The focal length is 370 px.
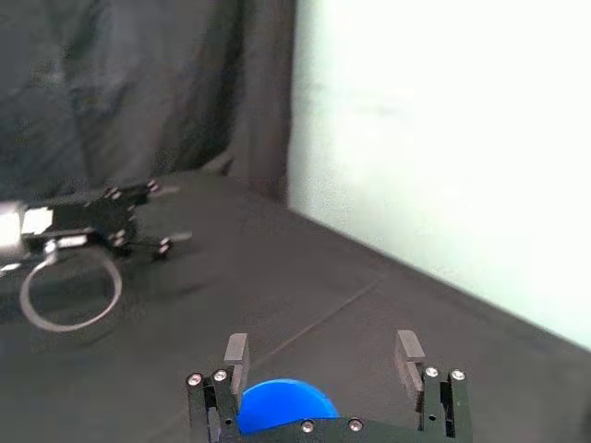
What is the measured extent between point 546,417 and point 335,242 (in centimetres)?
34.6

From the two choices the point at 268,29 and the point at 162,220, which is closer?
the point at 162,220

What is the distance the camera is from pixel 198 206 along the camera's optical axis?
2.298 ft

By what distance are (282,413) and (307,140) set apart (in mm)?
850

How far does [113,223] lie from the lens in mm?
366

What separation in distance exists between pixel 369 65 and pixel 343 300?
56.9 cm

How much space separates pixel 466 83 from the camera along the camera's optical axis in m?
0.66

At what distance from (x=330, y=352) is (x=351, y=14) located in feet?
2.40

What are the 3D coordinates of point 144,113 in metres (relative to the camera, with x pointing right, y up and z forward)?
(-0.333, 0.245, 0.780)

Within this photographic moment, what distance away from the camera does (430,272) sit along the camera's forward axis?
83.0 centimetres

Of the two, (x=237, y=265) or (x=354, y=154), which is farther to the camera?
(x=354, y=154)

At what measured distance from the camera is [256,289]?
1.559 ft

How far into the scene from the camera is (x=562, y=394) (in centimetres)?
34.1

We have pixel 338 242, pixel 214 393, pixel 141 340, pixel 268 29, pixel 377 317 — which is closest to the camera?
pixel 214 393

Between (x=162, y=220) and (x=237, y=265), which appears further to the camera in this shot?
(x=162, y=220)

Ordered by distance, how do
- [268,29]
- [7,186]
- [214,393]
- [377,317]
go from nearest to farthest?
[214,393]
[377,317]
[7,186]
[268,29]

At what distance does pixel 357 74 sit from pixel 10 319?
770 millimetres

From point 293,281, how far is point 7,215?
1.038 feet

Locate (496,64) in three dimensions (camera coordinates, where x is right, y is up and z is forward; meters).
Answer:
(0.335, 0.278, 0.612)

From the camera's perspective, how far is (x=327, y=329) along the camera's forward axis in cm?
41.1

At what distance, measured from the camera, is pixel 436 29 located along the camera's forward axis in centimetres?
66.9

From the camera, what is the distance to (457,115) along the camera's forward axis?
68.5 centimetres

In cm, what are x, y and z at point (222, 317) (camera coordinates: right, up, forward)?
(-9.0, -10.6, 42.5)
